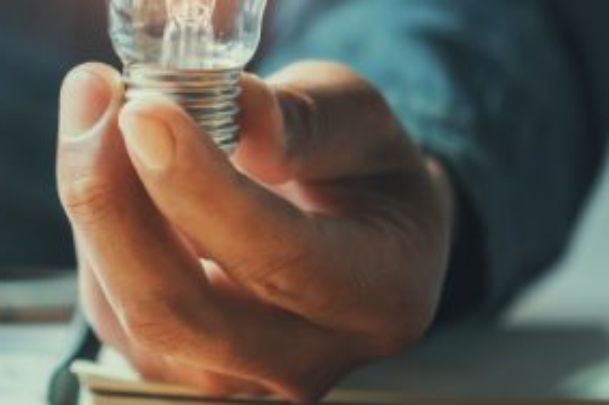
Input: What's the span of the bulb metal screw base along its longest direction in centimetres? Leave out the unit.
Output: 3
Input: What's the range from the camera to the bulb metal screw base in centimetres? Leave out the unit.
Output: 65
